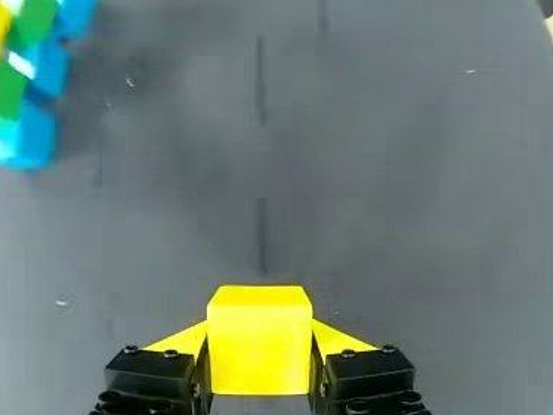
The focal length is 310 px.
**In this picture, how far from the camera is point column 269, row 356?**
The camera is 0.081 m from point column 269, row 356.

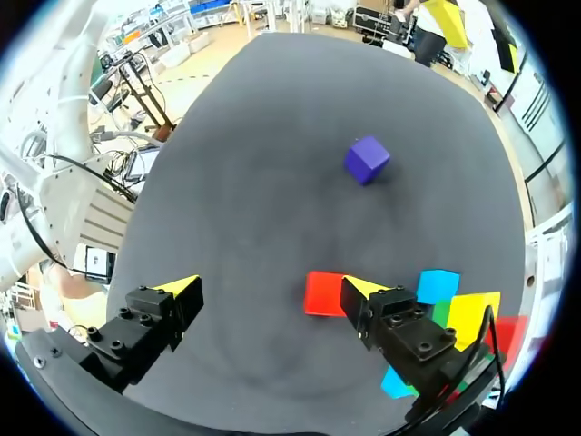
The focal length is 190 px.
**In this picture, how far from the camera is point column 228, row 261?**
The camera is 0.156 m from point column 228, row 261.

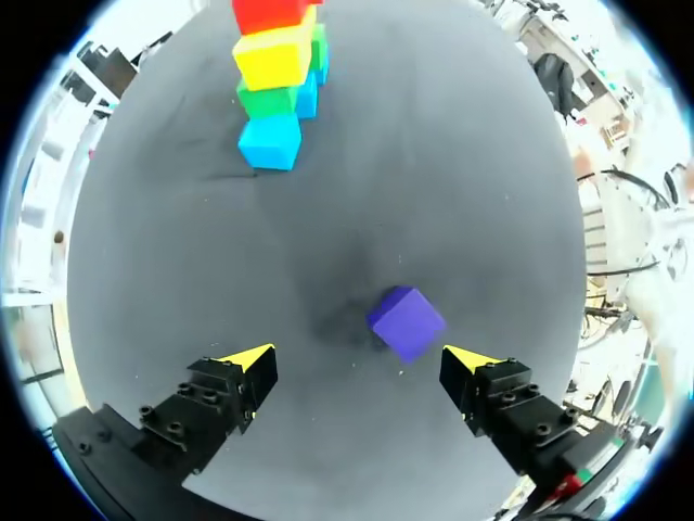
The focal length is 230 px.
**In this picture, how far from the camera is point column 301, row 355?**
The camera is 0.137 m from point column 301, row 355.

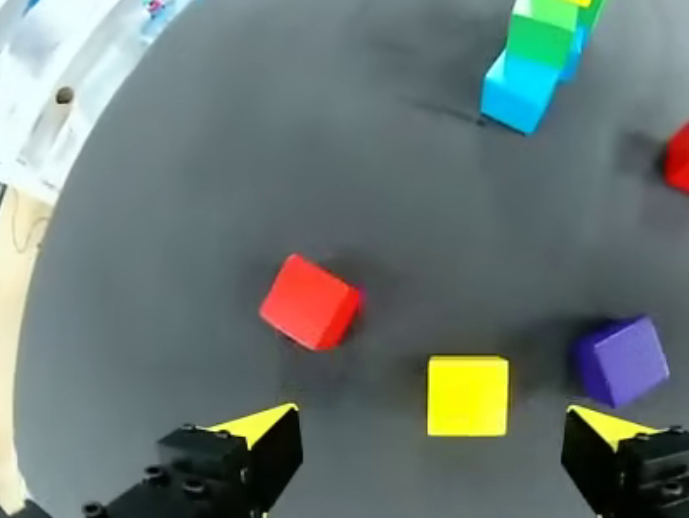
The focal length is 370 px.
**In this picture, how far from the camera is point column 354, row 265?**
The camera is 0.177 m from point column 354, row 265.

